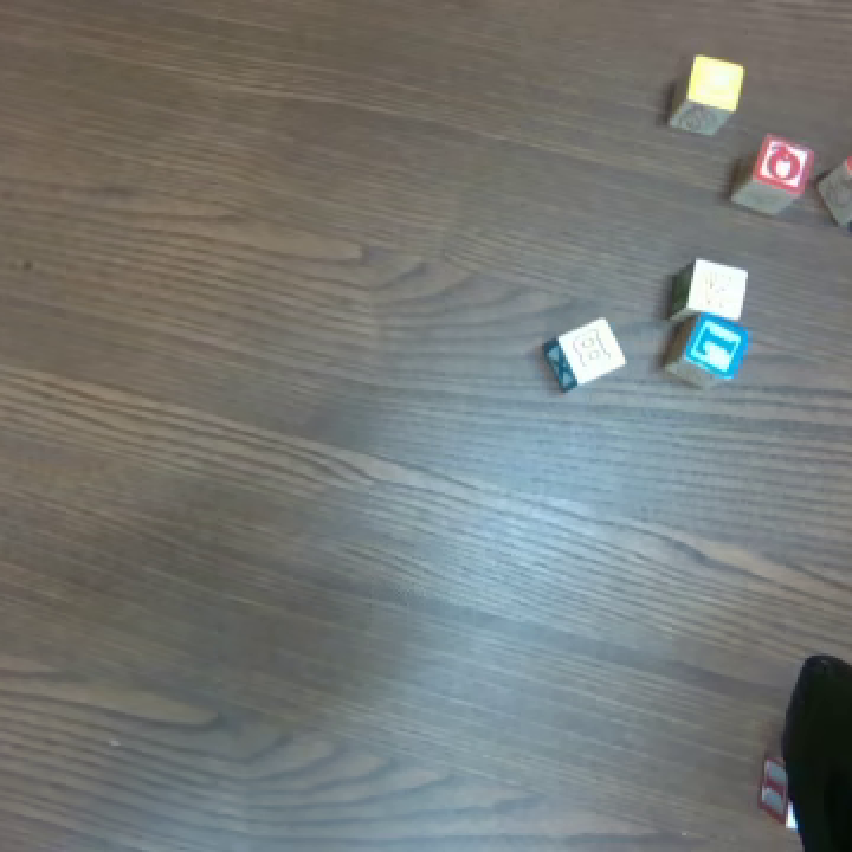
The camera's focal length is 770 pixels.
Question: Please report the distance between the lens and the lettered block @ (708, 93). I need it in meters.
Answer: Its depth is about 0.45 meters.

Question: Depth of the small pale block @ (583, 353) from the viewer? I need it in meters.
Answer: Depth: 0.43 meters.

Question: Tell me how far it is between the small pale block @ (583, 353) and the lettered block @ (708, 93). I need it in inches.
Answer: Looks like 7 inches.

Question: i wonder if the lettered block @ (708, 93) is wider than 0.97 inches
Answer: Yes

